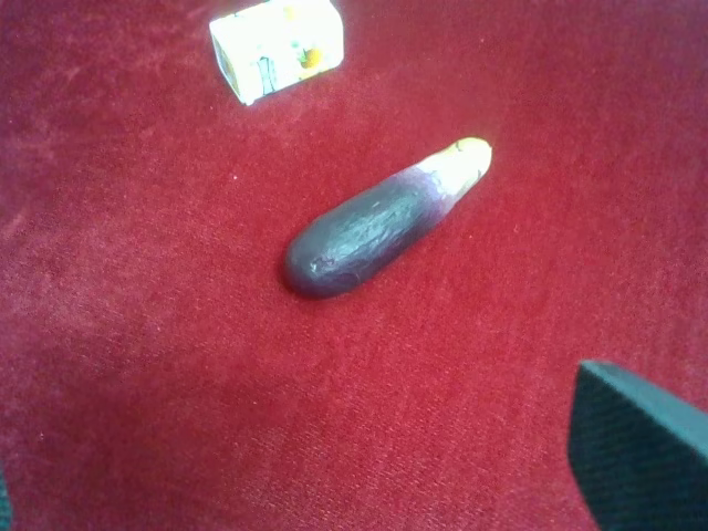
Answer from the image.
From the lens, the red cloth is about 38 centimeters away.
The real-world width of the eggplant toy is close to 4 centimeters.
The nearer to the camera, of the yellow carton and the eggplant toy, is the eggplant toy.
